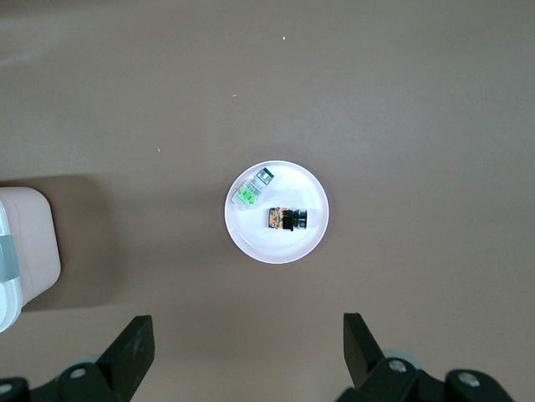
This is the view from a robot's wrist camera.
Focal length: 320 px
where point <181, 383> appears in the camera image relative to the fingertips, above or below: below
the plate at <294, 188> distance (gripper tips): 431 mm
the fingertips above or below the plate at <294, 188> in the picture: below
